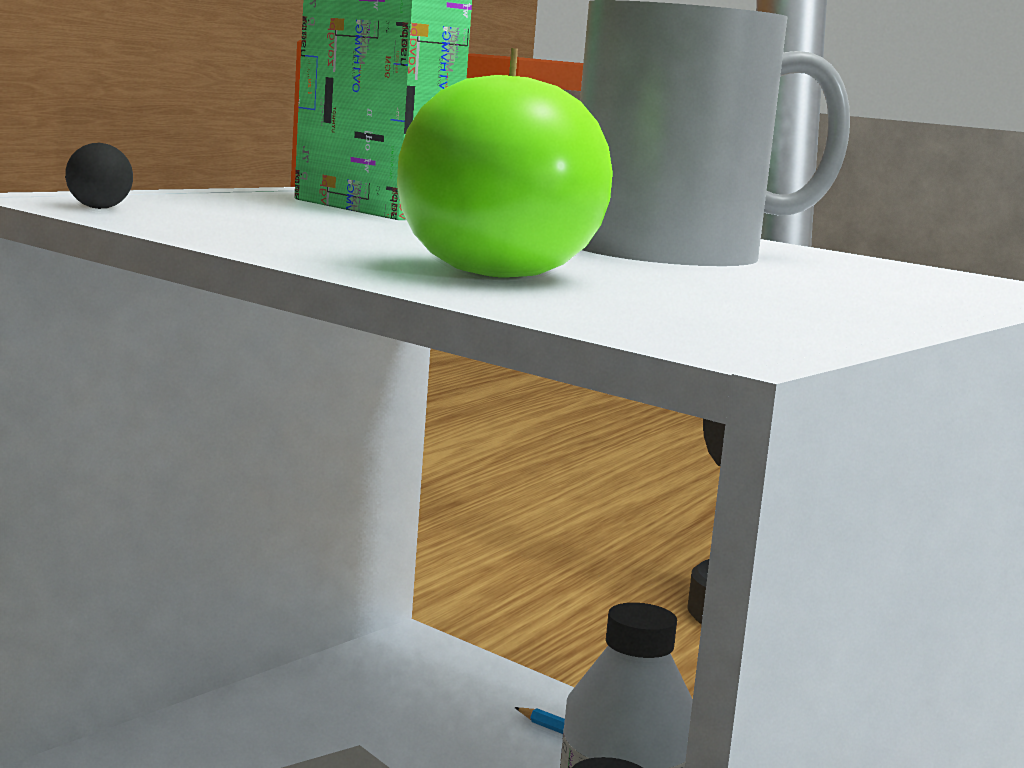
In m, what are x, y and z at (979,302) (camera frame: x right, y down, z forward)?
(0.193, -0.034, 0.575)

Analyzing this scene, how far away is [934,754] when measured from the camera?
0.551 m

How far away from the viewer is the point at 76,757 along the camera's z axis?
2.398ft

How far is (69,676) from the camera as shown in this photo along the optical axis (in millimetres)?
737

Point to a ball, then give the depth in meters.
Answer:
[99, 175], 0.624 meters

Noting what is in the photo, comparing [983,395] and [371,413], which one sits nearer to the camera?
[983,395]

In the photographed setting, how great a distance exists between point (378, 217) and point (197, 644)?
0.280m

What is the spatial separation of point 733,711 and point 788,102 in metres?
0.624

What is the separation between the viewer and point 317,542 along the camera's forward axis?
0.861 m

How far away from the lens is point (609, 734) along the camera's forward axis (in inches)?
23.24

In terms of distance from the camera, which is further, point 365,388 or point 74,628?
point 365,388

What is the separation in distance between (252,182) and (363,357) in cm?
322.3

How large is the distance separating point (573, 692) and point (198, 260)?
24.9cm

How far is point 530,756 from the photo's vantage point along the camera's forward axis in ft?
2.532

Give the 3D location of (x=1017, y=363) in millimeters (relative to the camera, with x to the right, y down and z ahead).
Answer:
(193, -8, 533)

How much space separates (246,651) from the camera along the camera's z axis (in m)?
0.833

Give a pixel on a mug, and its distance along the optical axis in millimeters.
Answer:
(696, 128), 601 millimeters

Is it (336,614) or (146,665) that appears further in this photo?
(336,614)

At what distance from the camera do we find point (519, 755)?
0.772m
